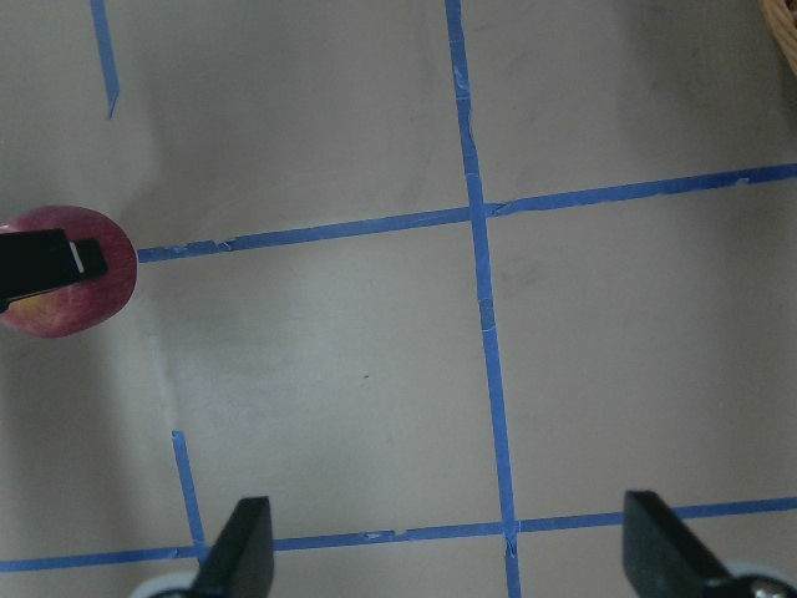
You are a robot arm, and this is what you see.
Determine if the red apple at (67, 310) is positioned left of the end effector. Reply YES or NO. YES
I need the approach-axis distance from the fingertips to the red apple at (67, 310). About 0.168 metres
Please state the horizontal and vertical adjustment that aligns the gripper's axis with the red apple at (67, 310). 0.199 metres left, 0.033 metres up
